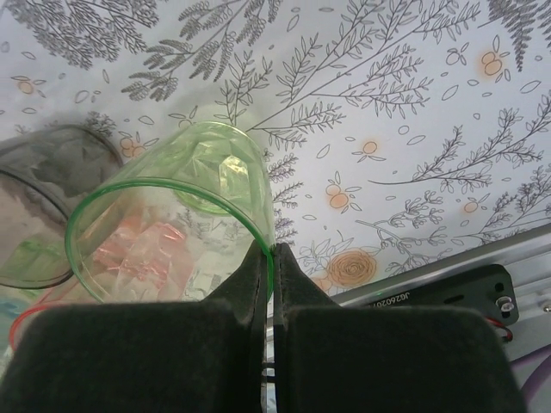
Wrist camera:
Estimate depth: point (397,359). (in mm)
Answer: That's 32mm.
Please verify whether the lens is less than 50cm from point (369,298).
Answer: yes
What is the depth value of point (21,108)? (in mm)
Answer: 204mm.
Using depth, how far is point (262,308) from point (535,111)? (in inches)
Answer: Approximately 8.5in.
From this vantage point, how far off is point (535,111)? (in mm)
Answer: About 201mm from the camera.
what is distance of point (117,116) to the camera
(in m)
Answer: Its depth is about 0.206m.
